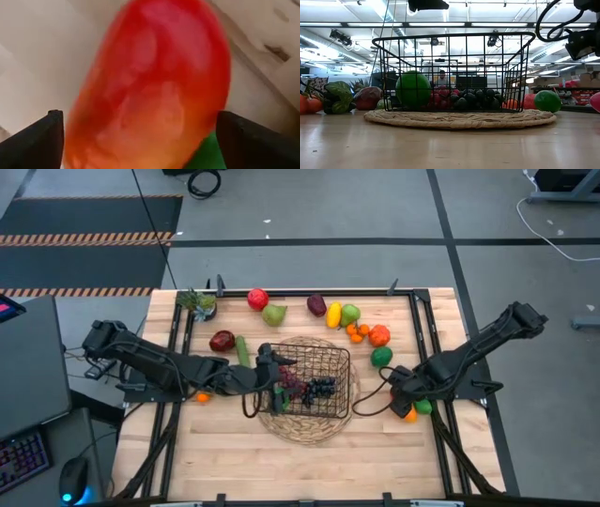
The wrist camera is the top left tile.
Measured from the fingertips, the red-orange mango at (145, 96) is 1.3 cm away.
